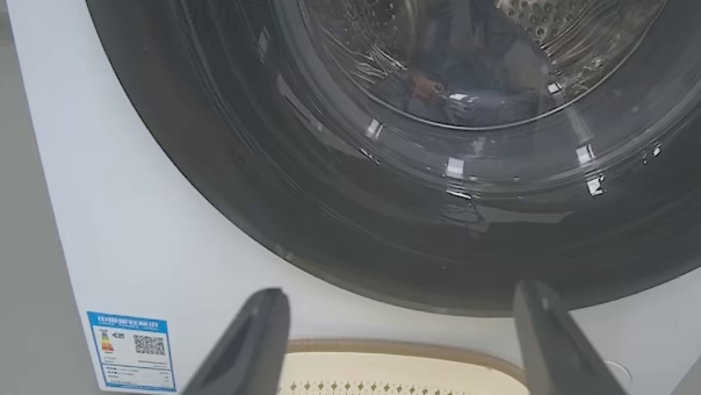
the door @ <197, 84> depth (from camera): 34.5 cm
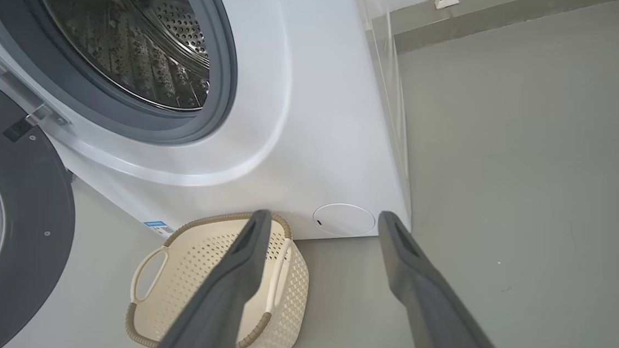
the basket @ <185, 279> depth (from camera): 53.1 cm
